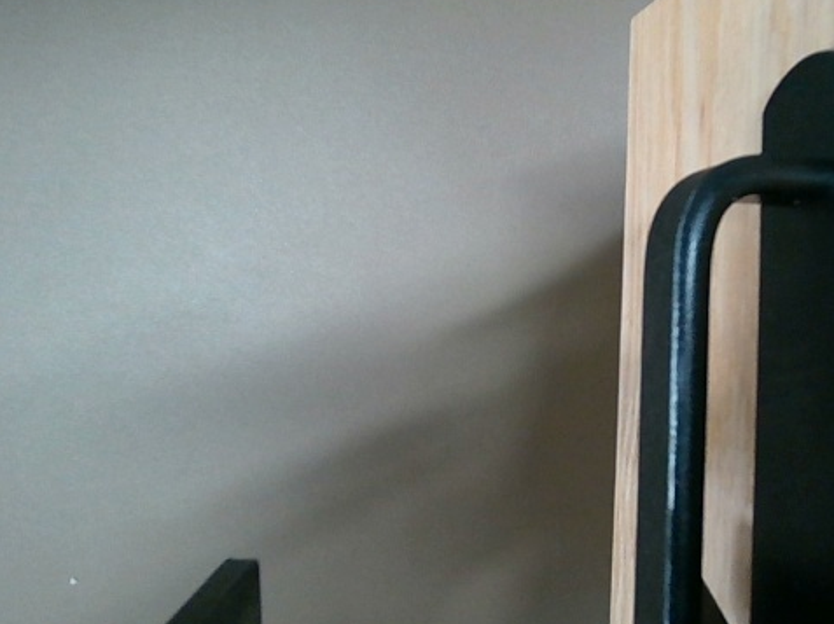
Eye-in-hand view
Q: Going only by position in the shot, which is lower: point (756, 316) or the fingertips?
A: The fingertips
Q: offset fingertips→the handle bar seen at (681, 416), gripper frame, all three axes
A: Right: 0.039 m, up: 0.047 m, back: 0.052 m
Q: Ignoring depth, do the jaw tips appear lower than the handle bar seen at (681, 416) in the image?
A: Yes
